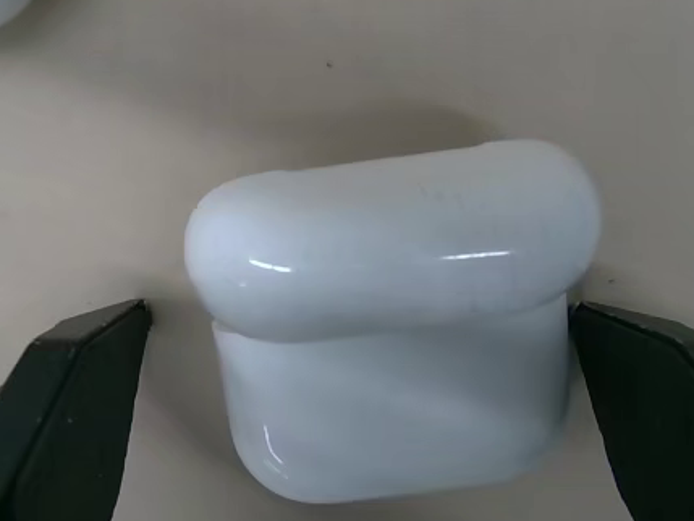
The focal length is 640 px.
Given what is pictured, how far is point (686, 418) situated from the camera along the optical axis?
7.3 cm

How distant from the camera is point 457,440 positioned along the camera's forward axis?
0.086 meters

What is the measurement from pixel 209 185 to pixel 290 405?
3.4cm

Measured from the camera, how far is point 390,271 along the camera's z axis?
72 mm

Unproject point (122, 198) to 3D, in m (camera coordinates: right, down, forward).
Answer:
(-0.033, -0.009, 0.092)

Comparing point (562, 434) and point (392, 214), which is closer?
point (392, 214)

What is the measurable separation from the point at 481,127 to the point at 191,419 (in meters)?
0.061

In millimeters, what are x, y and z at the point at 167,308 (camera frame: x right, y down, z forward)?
(-28, 7, 96)

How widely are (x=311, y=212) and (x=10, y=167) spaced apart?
1.91 inches

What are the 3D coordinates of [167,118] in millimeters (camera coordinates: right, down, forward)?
(-26, -20, 90)

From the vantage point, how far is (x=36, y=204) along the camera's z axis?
0.091 m

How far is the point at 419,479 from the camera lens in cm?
8.7

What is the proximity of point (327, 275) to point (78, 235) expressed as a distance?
44 mm

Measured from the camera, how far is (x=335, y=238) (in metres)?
0.072

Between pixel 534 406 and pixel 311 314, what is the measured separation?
3.4 centimetres

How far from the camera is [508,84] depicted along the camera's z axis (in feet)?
0.300

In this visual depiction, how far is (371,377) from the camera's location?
8.4 centimetres

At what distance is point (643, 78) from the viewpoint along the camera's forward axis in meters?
0.092
